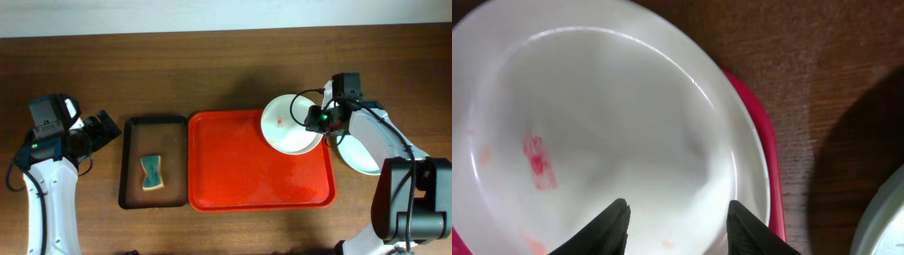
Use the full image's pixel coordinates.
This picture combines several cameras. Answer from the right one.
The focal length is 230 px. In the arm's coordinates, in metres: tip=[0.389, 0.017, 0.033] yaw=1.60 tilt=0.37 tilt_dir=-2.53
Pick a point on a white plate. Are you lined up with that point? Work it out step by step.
White plate: pixel (593, 106)
Where the gripper would land: (686, 187)
Gap right in the image ≈ -0.050 m
Gap up in the image ≈ 0.041 m
Image right, in the arm's axes = (cos(yaw), sin(yaw)) = (cos(1.60), sin(1.60)) = (-0.029, 1.000)
Image up, in the arm's axes = (-sin(yaw), cos(yaw)) = (-1.000, -0.029)
Move = gap right * image right + gap up * image up = -0.050 * (-0.029, 1.000) + 0.041 * (-1.000, -0.029) = (-0.040, -0.051) m
Target = tip + move = (0.389, 0.017) + (-0.040, -0.051) = (0.349, -0.034) m
Length of the move = sqrt((-0.040)^2 + (-0.051)^2) = 0.065 m
Lined up (within 0.02 m)? 0.065 >= 0.02, so no
